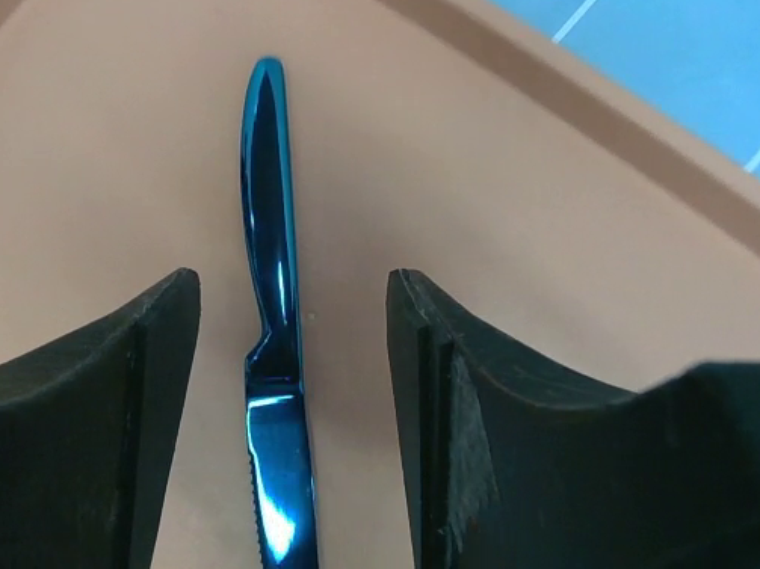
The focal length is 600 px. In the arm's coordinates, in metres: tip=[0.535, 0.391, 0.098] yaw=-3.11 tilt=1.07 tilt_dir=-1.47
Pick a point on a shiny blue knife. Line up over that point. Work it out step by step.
Shiny blue knife: pixel (278, 436)
Going straight down, the gripper lands at: (314, 290)
Error right in the image ≈ -0.012 m
Error up in the image ≈ -0.047 m
Image right, in the arm's axes = (cos(yaw), sin(yaw)) = (cos(-3.11), sin(-3.11)) = (-1.000, -0.032)
Image up, in the arm's axes = (-sin(yaw), cos(yaw)) = (0.032, -1.000)
Move = error right * image right + error up * image up = -0.012 * (-1.000, -0.032) + (-0.047) * (0.032, -1.000) = (0.010, 0.047) m
Target = tip + move = (0.535, 0.391) + (0.010, 0.047) = (0.545, 0.438) m
Length of the move = sqrt(0.010^2 + 0.047^2) = 0.048 m
Lined up before the move (within 0.02 m)? 0.048 >= 0.02, so no
